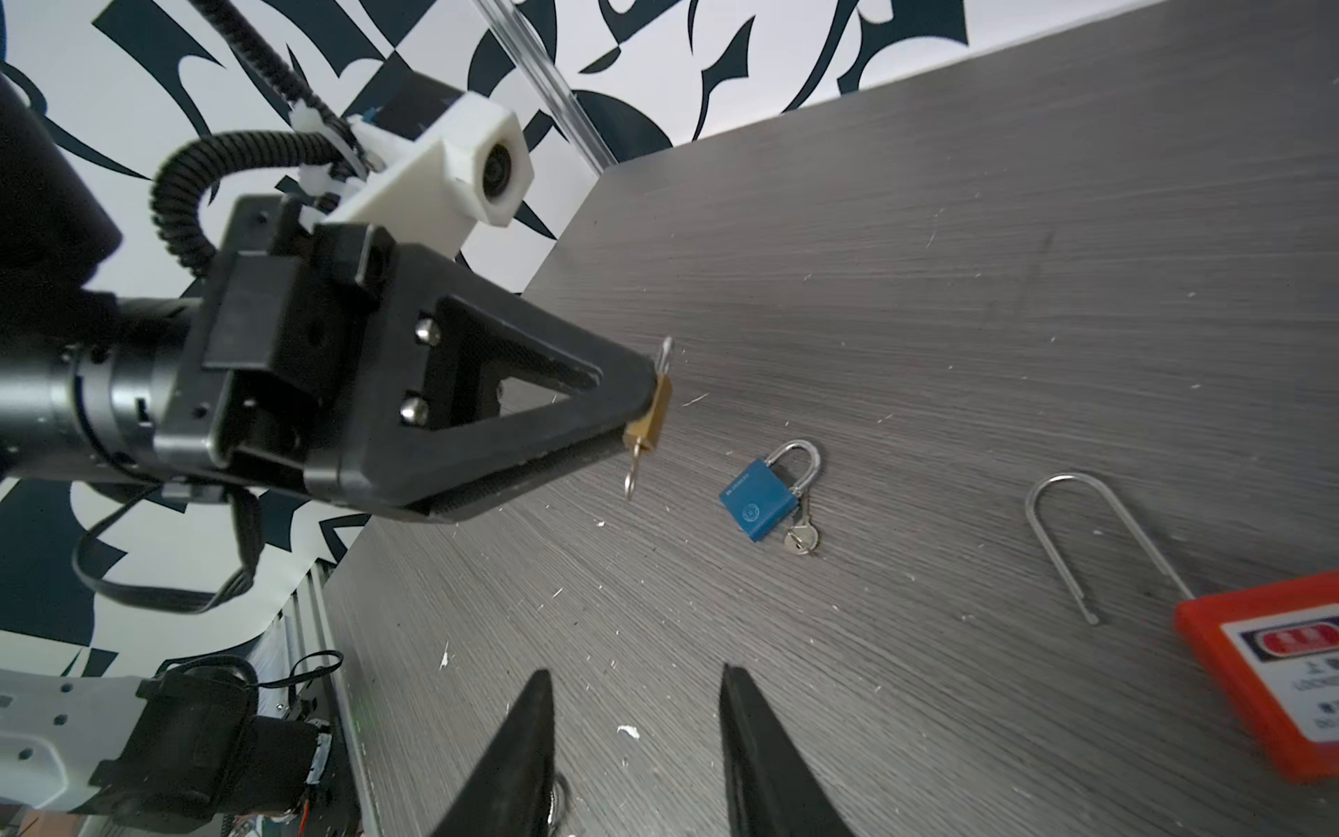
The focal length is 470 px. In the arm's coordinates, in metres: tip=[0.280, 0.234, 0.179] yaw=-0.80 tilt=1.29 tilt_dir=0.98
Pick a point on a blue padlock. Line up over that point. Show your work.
Blue padlock: at (760, 498)
Where the gripper would land: (870, 789)
Gap right in the image ≈ -0.014 m
Gap up in the image ≈ 0.129 m
Image right, in the arm's axes = (cos(yaw), sin(yaw)) = (cos(-0.80), sin(-0.80)) = (0.697, -0.717)
Image up, in the arm's axes = (-sin(yaw), cos(yaw)) = (0.717, 0.697)
Move = gap right * image right + gap up * image up = -0.014 * (0.697, -0.717) + 0.129 * (0.717, 0.697) = (0.083, 0.100) m
Target = tip + move = (0.280, 0.234) + (0.083, 0.100) = (0.363, 0.334) m
Length of the move = sqrt(0.083^2 + 0.100^2) = 0.130 m
Already lined up (within 0.02 m)? 0.130 >= 0.02, so no
